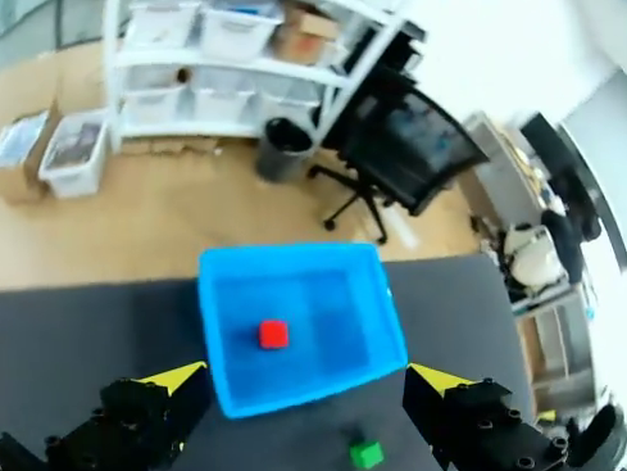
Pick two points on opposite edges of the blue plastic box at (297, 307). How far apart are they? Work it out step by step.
Real size ≈ 17.1 cm
Opposite edges: (285, 245), (316, 399)
Apparent size = sqrt((316 - 285)^2 + (399 - 245)^2) = 157 px
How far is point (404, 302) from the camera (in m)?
0.442
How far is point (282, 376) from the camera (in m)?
0.313
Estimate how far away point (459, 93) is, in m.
1.577
